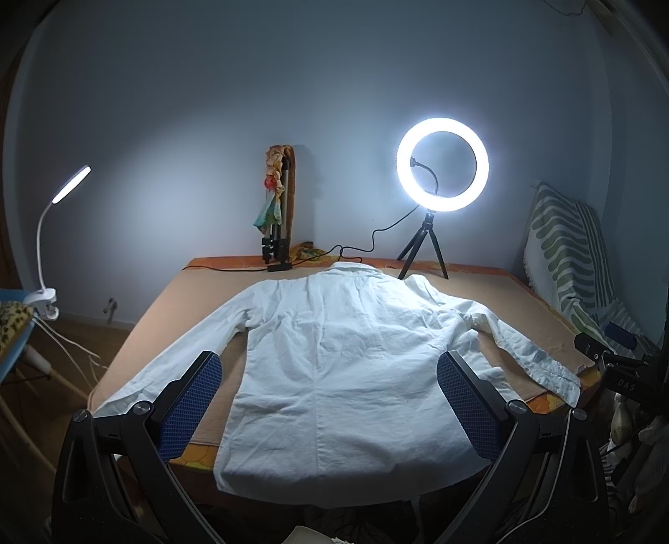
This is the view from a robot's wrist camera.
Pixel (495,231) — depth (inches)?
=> Estimated at 32.3 inches.
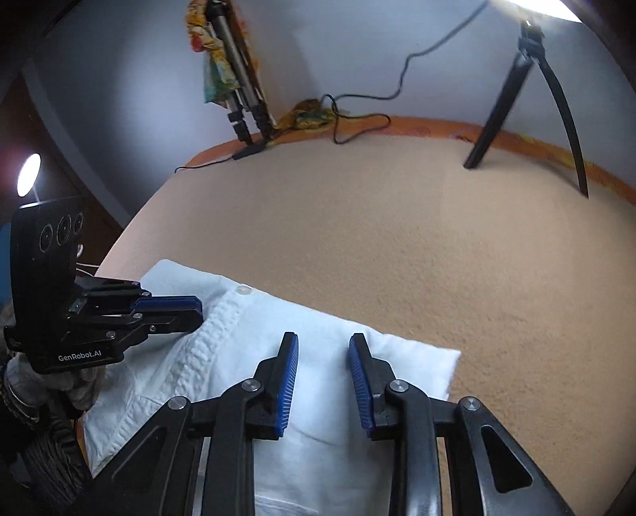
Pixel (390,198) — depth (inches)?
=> Estimated at 8.2 inches.
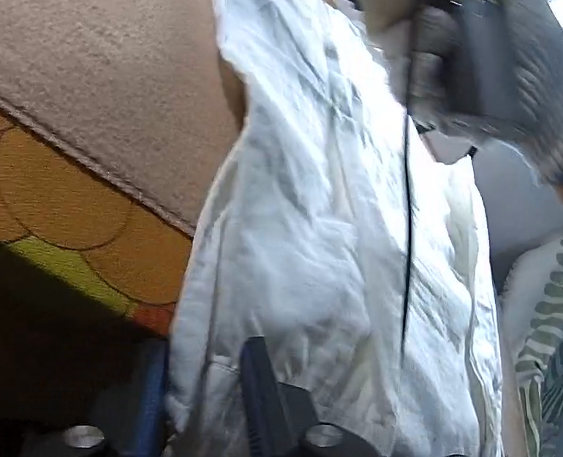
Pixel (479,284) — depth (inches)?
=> Estimated at 18.1 inches.
